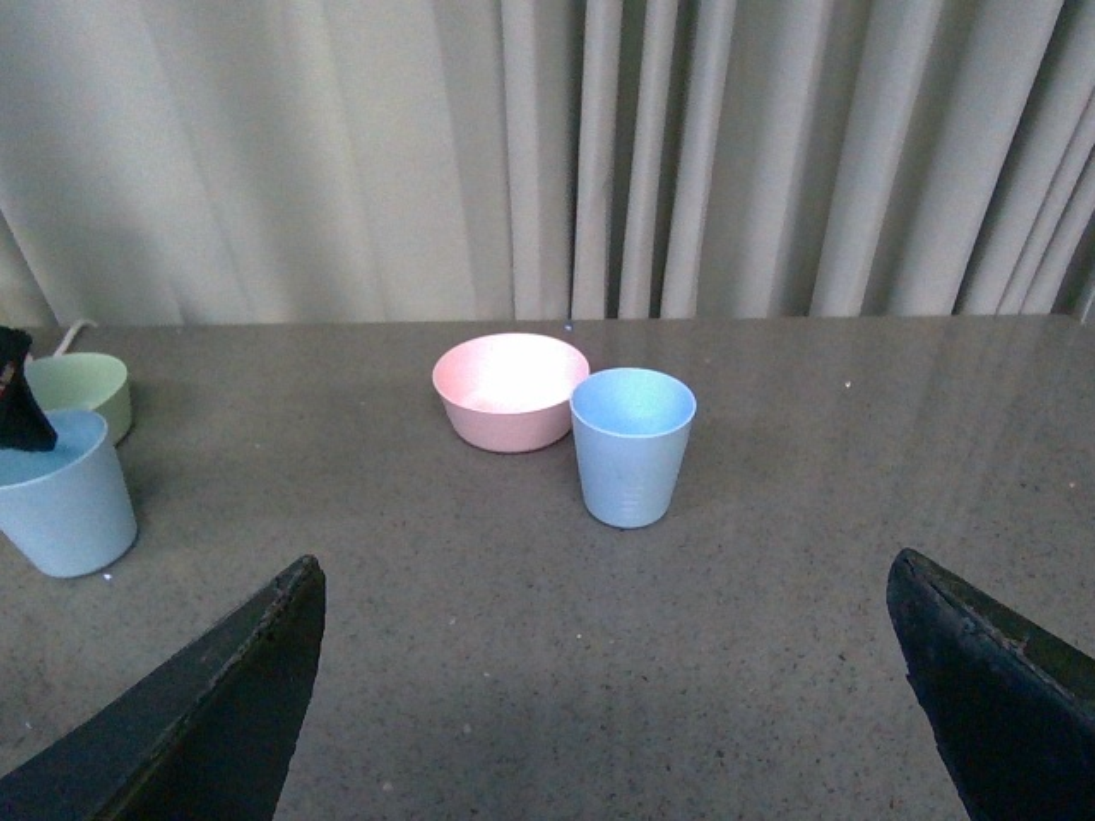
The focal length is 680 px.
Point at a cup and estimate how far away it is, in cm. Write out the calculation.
Position in the image: (633, 414)
Opposite edges: (633, 368), (633, 527)
Size in pixels = 527 - 368 = 159 px
Physical size ≈ 10.4 cm
Depth = focal length * physical size / size in pixels = 680 * 10.4 / 159 = 44.5 cm
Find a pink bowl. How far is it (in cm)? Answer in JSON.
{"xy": [503, 385], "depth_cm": 58.0}
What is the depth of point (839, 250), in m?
0.675
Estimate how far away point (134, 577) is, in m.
0.412
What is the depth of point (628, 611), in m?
0.384
